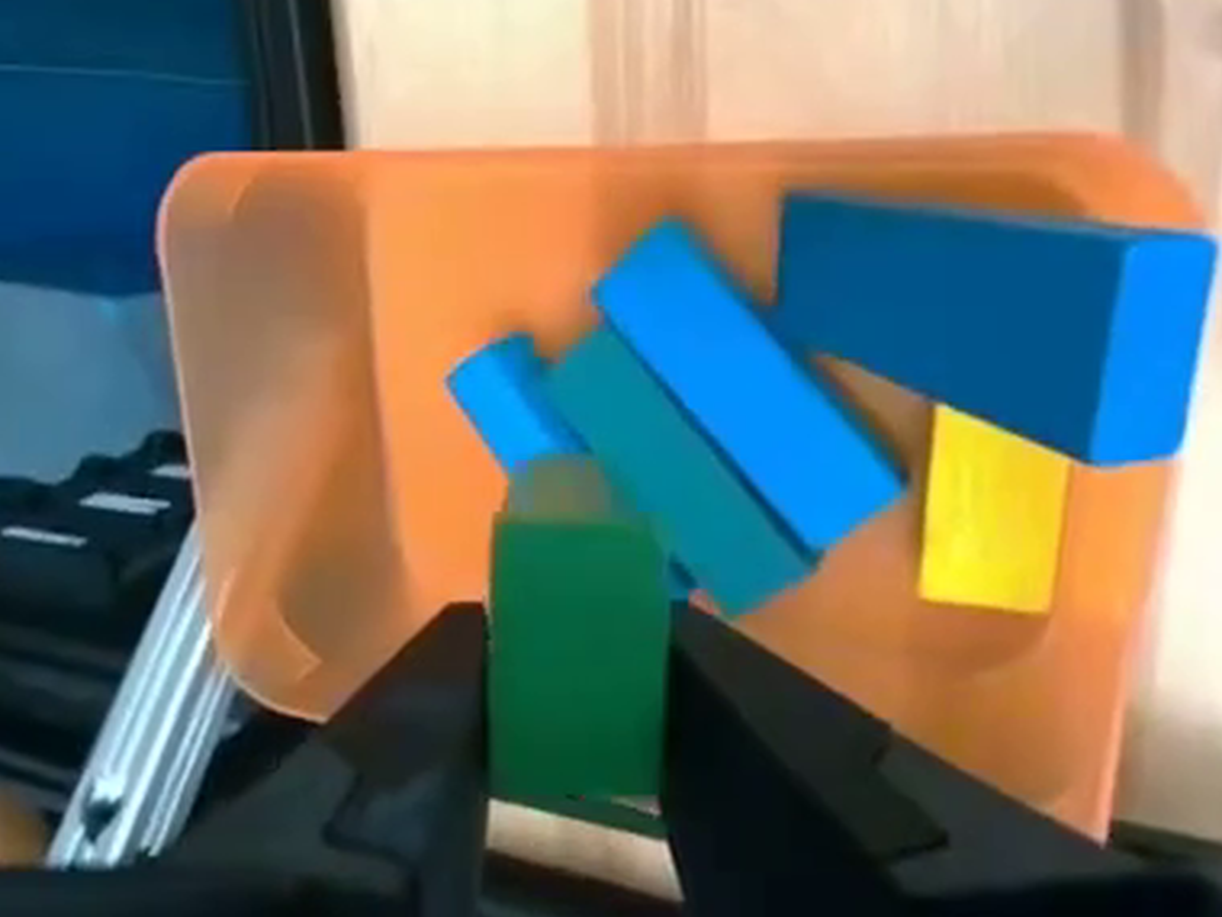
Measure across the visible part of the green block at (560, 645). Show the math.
Real size ~ 1.5 cm
Edges: (491, 643), (668, 649)
Size in pixels = sqrt((668 - 491)**2 + (649 - 643)**2) = 177 px
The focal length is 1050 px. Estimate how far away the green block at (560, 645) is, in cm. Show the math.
Distance from the camera = focal length * real size / size in pixels = 1050 * 1.5 / 177 = 8.9 cm
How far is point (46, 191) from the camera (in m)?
0.686
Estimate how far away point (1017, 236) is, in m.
0.144
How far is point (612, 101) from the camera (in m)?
0.231
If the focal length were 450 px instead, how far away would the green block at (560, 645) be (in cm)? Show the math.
Distance from the camera = focal length * real size / size in pixels = 450 * 1.5 / 177 = 3.8 cm
